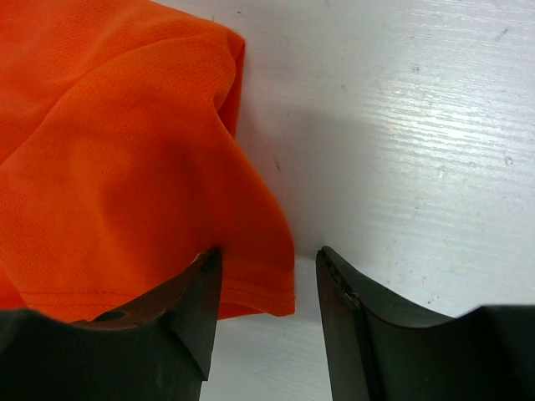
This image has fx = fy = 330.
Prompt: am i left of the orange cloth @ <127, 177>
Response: no

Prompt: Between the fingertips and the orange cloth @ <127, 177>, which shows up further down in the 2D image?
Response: the fingertips

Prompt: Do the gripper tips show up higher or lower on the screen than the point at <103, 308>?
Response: higher

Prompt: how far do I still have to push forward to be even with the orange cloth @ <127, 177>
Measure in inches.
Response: 0.4

